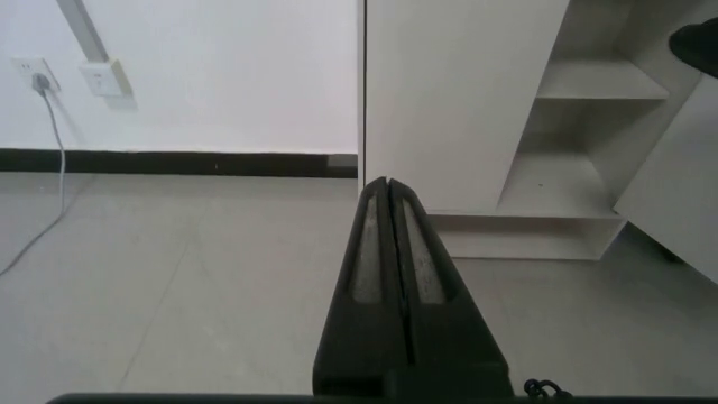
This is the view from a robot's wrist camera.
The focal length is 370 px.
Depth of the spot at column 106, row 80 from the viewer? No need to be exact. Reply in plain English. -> From the viewpoint of this photo, the spot at column 106, row 80 is 33 in away.
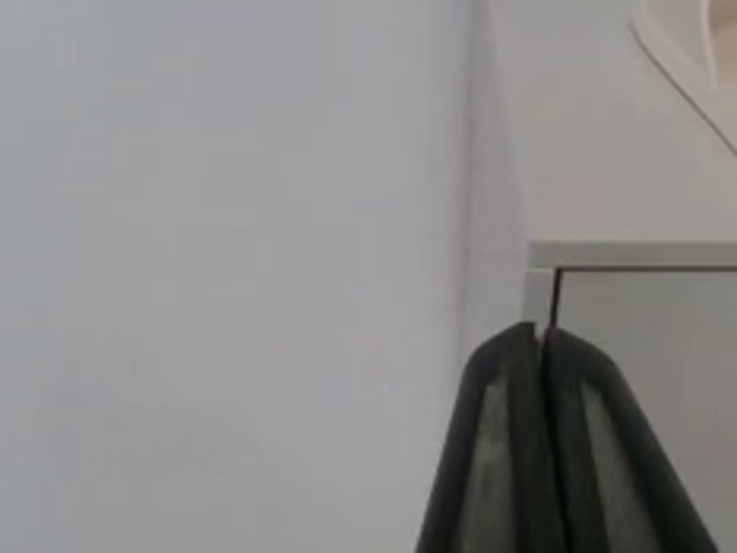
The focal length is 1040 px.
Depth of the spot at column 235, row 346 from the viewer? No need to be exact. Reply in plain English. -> From the viewpoint of this photo, the spot at column 235, row 346 is 30 in away.
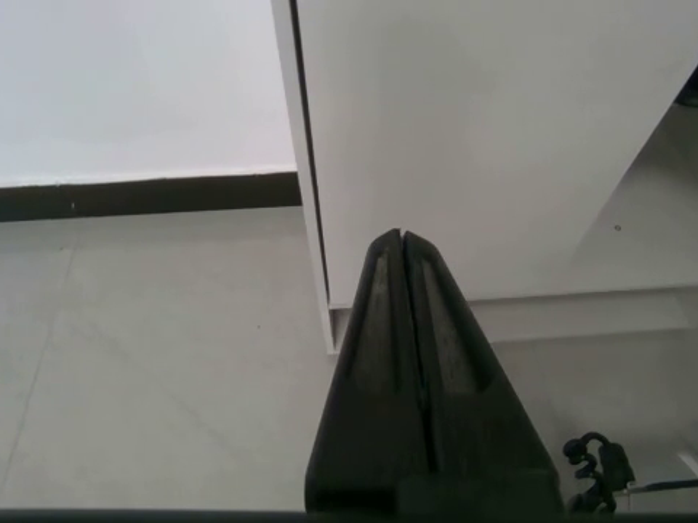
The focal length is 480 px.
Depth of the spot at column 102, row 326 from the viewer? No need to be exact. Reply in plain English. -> From the viewpoint of this photo, the spot at column 102, row 326 is 28 in away.
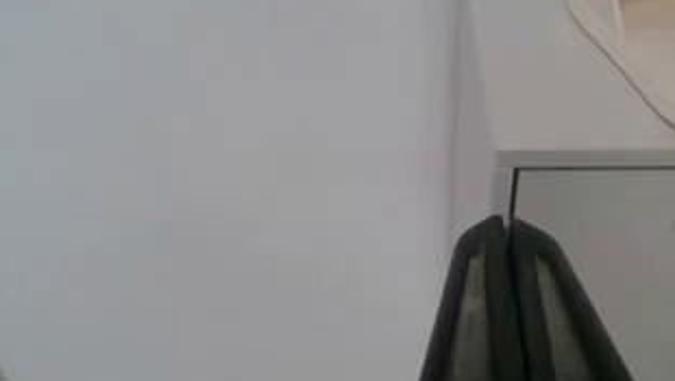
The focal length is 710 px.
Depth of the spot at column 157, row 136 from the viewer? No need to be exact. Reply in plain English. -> From the viewpoint of this photo, the spot at column 157, row 136 is 29 in away.
